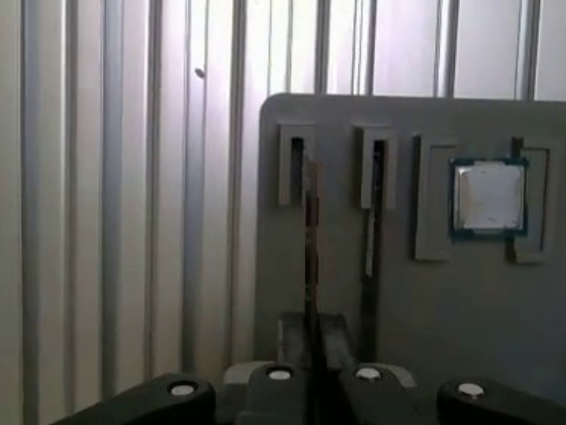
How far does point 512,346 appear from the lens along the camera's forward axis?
11.74 inches

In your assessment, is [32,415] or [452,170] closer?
[452,170]

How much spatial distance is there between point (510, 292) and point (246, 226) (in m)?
0.13

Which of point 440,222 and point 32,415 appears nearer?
point 440,222

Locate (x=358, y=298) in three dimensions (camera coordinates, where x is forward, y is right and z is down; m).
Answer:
(0.291, 0.036, 0.041)

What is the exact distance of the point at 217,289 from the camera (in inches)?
11.74

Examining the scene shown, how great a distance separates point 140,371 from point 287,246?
0.10m

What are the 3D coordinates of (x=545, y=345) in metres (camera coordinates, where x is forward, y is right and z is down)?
(0.298, 0.127, 0.064)

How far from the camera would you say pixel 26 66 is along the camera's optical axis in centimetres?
27.7

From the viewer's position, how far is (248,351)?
303 millimetres

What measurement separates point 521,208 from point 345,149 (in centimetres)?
8.5

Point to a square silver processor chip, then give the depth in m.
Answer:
(489,201), 0.275 m

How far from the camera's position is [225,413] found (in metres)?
0.11

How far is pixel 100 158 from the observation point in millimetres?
285

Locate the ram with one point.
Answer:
[310,236]

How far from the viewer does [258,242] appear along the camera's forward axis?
0.943 ft

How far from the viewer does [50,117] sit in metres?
0.28

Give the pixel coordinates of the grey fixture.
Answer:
(477, 330)

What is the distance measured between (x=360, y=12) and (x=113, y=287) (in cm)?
17.9
